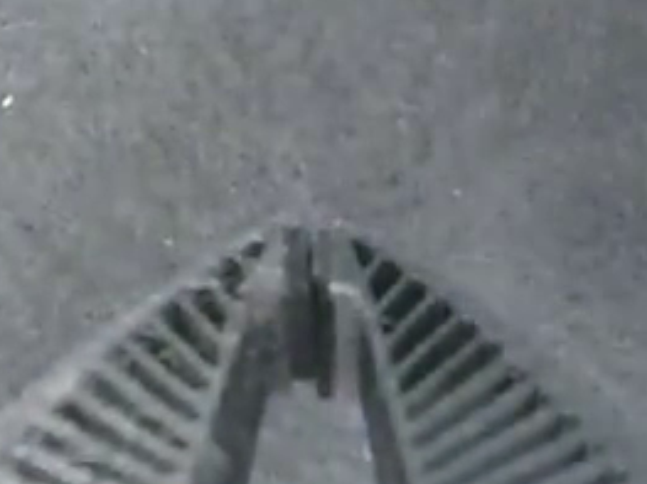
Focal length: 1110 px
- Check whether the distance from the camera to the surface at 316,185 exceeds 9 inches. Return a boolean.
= false
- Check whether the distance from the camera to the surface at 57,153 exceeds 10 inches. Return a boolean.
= false
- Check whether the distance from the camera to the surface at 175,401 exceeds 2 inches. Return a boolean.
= true
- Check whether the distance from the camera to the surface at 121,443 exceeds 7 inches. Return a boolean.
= false
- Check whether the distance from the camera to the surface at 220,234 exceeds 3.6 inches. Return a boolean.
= true
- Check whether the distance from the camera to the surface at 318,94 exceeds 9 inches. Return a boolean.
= false
